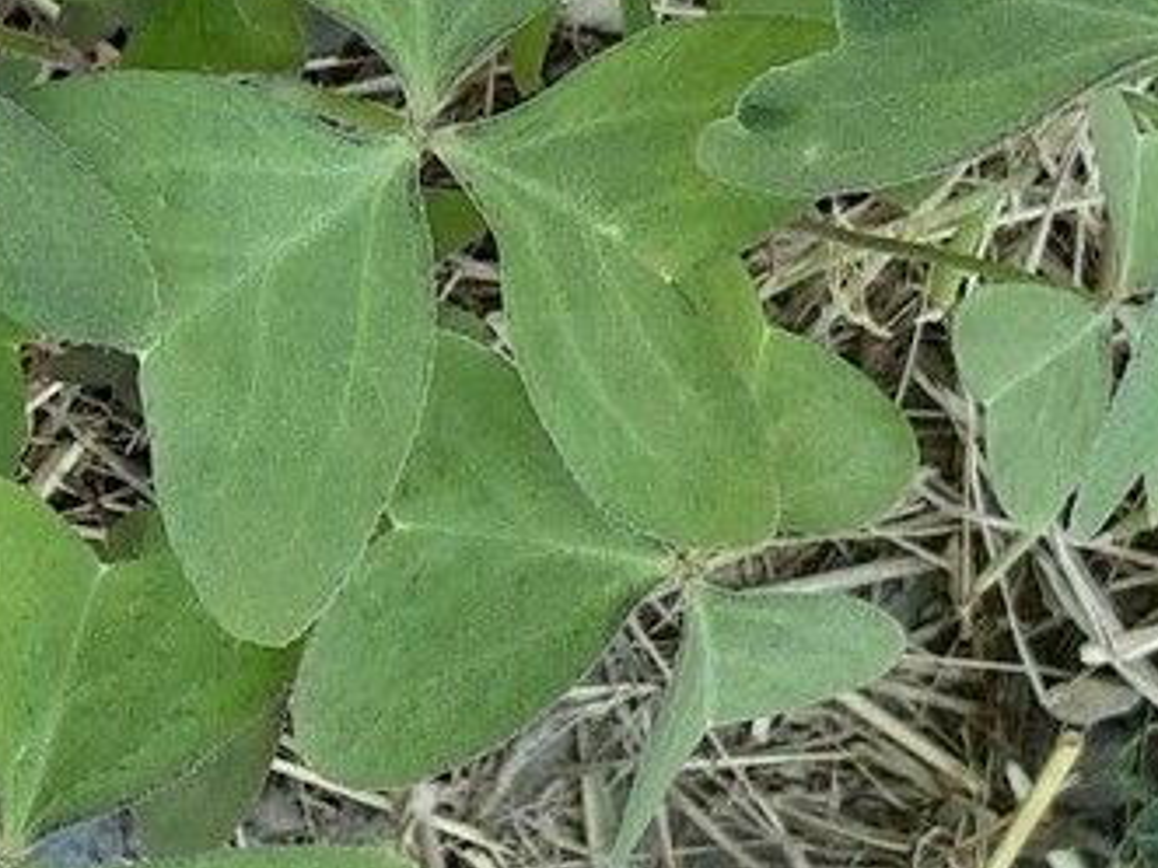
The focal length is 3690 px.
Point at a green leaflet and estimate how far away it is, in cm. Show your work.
Position in the image: (264, 327)
Endpoints: (222, 82), (313, 614)
Apparent size = √((313 - 222)² + (614 - 82)²) = 540 px
True size ≈ 3.8 cm
Distance = focal length · true size / apparent size = 3690 · 3.8 / 540 = 26.0 cm
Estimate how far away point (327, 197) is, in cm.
26.3
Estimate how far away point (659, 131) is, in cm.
26.2
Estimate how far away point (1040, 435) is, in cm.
31.0
